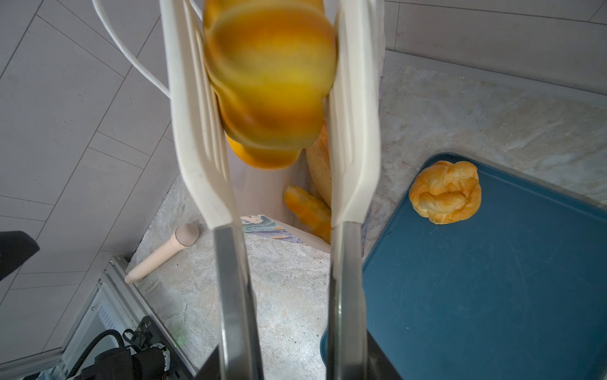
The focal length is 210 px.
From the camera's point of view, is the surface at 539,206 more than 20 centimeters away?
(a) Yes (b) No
a
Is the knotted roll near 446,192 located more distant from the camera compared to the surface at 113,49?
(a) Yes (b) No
b
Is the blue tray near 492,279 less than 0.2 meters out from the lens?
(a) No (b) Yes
a
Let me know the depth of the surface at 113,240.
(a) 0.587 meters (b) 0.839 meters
a
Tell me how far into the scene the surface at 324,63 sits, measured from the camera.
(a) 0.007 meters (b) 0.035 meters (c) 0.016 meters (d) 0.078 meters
d
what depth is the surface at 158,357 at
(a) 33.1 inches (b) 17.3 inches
b
